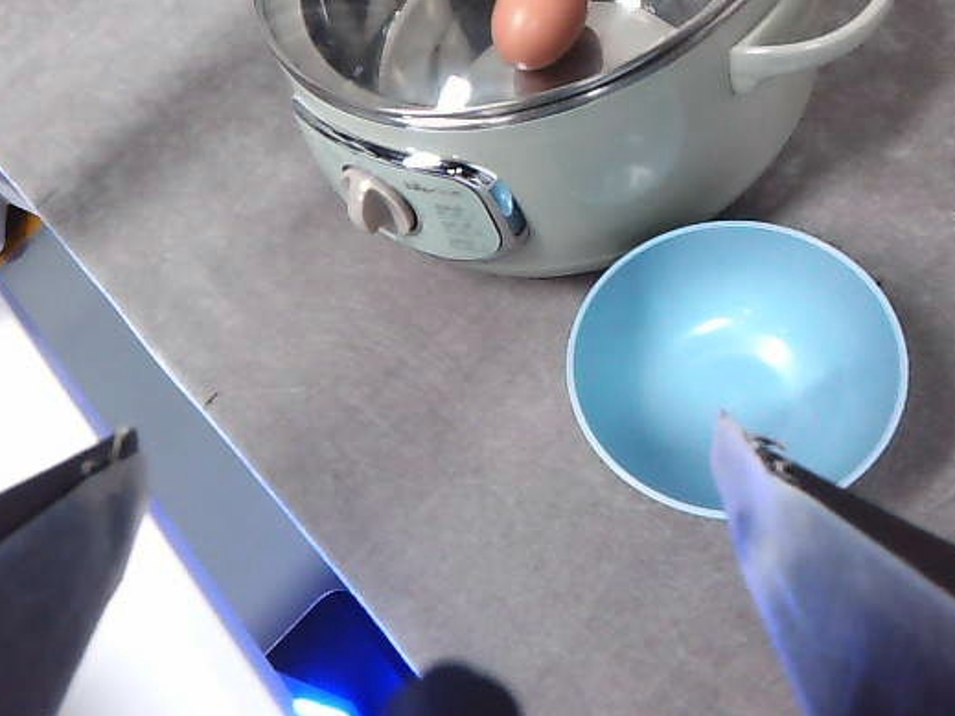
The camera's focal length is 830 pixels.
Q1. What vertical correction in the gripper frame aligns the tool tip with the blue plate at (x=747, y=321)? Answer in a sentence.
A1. It's 68 millimeters down in the gripper's frame.

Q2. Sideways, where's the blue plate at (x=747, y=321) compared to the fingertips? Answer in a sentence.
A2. It comes to 133 millimeters right.

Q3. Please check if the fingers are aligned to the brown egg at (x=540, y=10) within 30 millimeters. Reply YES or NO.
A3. NO

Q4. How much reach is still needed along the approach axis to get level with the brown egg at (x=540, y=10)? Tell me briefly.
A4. Close to 286 millimeters.

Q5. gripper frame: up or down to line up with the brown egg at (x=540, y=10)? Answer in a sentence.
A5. Move up.

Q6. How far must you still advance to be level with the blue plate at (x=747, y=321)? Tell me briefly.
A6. Approximately 212 millimeters.

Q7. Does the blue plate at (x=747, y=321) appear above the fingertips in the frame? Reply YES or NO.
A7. YES.

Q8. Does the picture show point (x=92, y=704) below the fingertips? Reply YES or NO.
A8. YES.

